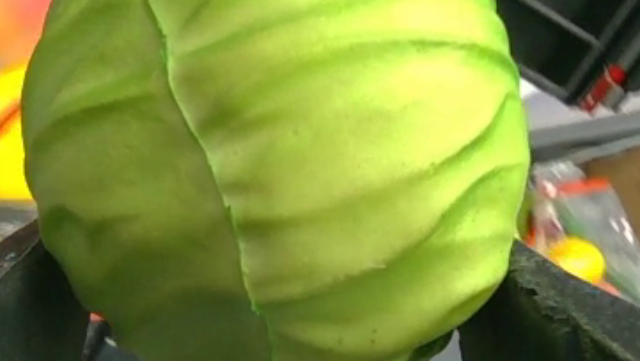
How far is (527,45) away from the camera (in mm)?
279

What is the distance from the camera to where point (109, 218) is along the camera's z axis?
3.86 inches

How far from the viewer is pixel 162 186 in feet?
0.309

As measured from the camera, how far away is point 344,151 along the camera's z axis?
0.299 feet

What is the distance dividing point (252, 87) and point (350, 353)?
1.42 inches

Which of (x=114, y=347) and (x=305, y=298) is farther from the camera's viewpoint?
(x=114, y=347)

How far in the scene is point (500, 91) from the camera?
10.2 cm

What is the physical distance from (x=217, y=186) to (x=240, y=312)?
1.6cm

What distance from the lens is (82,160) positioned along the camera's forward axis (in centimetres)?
9.8

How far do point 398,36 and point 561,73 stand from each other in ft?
0.670

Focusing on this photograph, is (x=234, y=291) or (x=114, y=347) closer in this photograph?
(x=234, y=291)

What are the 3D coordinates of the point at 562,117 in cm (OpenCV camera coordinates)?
(26.7, -7.1, 85.8)

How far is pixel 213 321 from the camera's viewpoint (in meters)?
0.099

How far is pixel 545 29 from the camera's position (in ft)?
0.904

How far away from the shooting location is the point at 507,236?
0.108 metres

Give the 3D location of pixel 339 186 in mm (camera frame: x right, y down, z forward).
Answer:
(2, 1, 91)

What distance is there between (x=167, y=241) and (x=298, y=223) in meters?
0.017

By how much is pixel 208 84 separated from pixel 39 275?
41mm

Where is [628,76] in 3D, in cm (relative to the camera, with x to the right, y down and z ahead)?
(11.2, -3.8, 28.3)

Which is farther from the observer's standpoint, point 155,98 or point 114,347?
point 114,347
